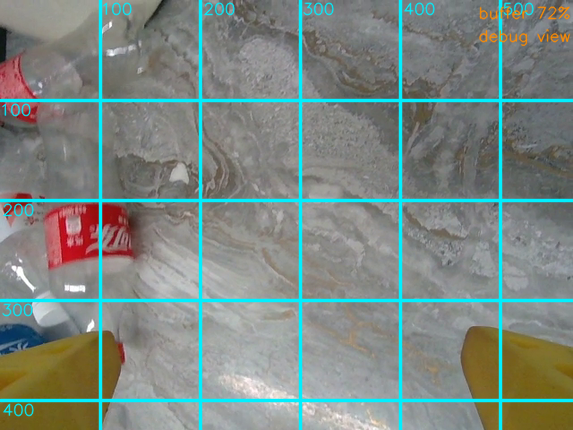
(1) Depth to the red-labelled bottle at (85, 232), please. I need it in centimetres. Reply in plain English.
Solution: From where the picture was taken, the red-labelled bottle at (85, 232) is about 26 cm away.
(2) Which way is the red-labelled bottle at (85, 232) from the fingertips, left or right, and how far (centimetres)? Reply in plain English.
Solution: The lateral move that lines the hand up with the red-labelled bottle at (85, 232) is 15 cm left.
